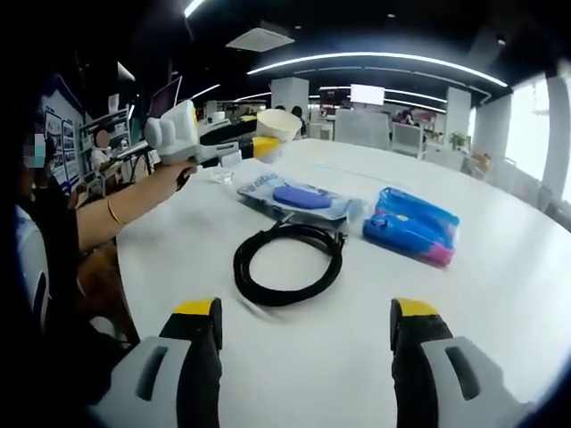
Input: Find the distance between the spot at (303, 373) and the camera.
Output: About 10.6 centimeters
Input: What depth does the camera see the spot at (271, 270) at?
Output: About 20.2 centimeters
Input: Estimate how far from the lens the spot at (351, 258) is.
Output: About 22.1 centimeters
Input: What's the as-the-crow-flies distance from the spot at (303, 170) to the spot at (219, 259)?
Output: About 38.1 centimeters
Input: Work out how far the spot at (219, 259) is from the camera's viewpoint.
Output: About 21.2 centimeters
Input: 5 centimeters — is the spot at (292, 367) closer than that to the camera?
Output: No
